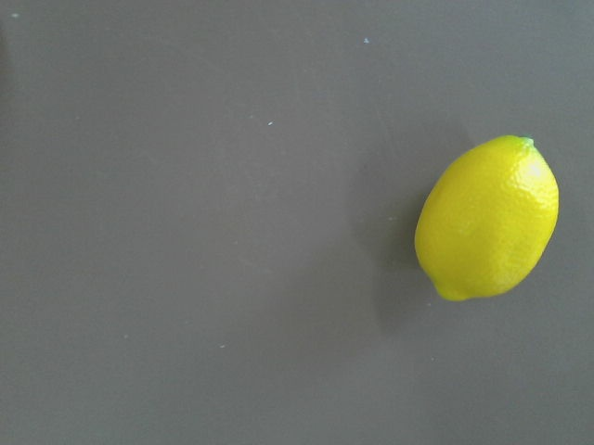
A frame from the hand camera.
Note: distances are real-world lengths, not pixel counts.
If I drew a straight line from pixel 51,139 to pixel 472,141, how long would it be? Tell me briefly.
Somewhere around 9.2 in.
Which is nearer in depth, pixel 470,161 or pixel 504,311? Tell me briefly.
Pixel 470,161, I think.
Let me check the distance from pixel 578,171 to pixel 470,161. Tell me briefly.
roughly 3.4 in
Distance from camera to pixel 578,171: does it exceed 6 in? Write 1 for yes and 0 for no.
1
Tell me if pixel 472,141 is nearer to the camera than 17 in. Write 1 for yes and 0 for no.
1
